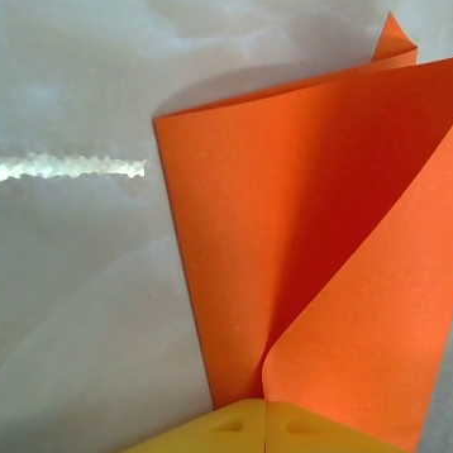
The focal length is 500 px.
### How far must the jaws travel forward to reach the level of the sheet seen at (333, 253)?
The approach-axis offset between the TCP and the sheet seen at (333, 253) is 1.3 centimeters.

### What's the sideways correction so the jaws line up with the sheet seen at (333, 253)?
Centering the tool tip on the sheet seen at (333, 253) calls for a sideways translation of 1.2 centimeters to the right.

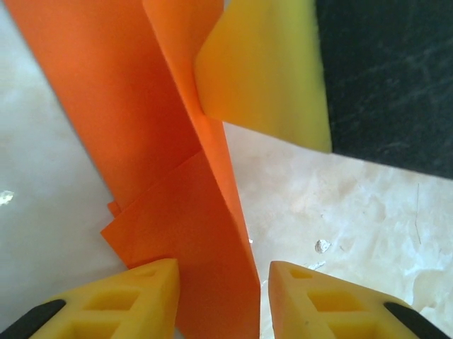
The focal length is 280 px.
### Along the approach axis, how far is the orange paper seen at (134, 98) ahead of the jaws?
The gripper's remaining advance to be level with the orange paper seen at (134, 98) is 1.5 centimeters.

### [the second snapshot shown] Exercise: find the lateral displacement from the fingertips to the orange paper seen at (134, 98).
The off-center distance of the orange paper seen at (134, 98) from the gripper centerline is 2.7 centimeters to the left.

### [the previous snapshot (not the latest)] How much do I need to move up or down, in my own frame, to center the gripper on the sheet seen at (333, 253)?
The gripper's vertical error to the sheet seen at (333, 253), expressed in its own frame, is 3.0 centimeters up.

